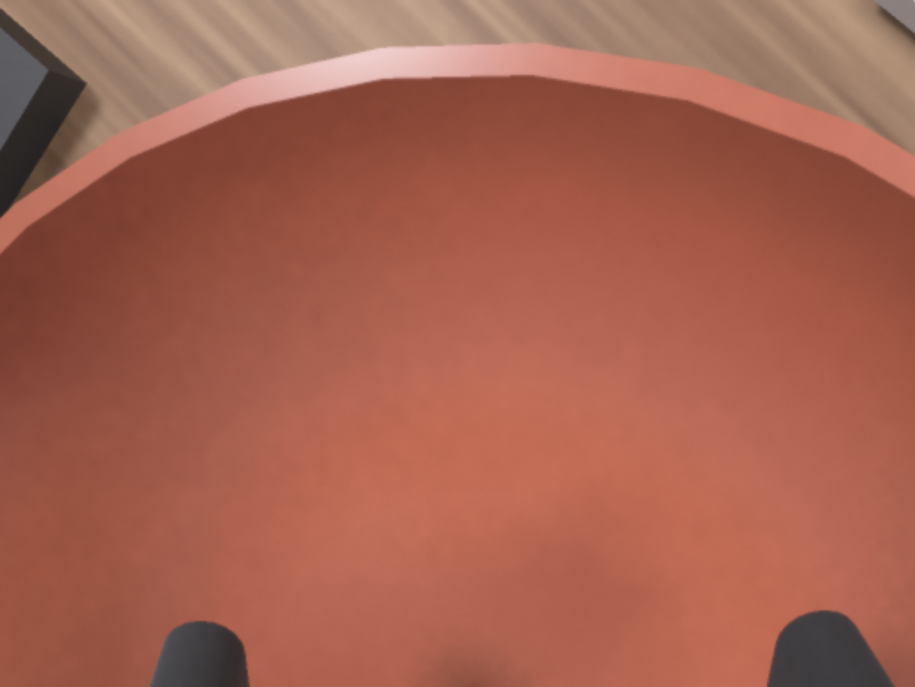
By how much should the gripper move forward to bring its tips level with the bowl at (491, 479)?
Options: 4.2 inches | 2.6 inches | 1.0 inches | 1.6 inches
1.6 inches
can u tell if the spot at (618, 118) is left or right of gripper
Options: right | left
right
For the spot at (618, 118), give the up-or-down offset from the gripper's boresight in the wrist image.
Options: down 2.1 inches | up 2.1 inches
up 2.1 inches
